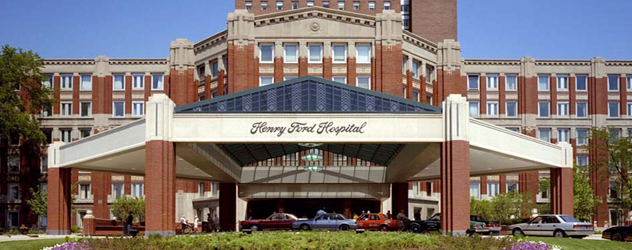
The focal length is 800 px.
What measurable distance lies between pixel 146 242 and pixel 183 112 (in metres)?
13.8

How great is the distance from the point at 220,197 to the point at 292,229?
17.7 metres

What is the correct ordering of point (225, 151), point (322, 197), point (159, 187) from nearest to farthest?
point (159, 187), point (225, 151), point (322, 197)

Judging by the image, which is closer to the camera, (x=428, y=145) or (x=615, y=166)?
(x=428, y=145)

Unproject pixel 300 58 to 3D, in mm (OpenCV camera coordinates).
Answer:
(-1413, -6141, 73500)

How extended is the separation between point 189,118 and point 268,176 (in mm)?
26534

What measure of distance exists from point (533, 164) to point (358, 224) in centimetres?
1120

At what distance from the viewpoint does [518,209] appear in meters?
74.8

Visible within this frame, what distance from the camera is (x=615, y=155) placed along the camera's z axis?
7244 centimetres

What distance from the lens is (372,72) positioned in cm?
7344

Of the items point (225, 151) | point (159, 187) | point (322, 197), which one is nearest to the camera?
point (159, 187)

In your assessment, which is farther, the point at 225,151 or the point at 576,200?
the point at 576,200

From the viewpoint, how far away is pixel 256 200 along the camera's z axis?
249 ft

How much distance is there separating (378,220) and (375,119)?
33.1 feet

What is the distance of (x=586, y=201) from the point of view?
73.8m

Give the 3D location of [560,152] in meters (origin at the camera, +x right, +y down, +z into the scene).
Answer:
(14.67, 1.63, 47.88)

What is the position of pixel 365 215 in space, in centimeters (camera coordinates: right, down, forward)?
(312, 568, 5009)

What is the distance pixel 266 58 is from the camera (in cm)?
7406

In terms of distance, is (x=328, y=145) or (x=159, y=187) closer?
(x=159, y=187)

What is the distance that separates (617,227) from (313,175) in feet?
96.8

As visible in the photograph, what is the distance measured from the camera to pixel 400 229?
49.4 m

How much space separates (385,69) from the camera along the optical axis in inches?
2872

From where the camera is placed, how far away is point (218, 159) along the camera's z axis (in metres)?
52.0
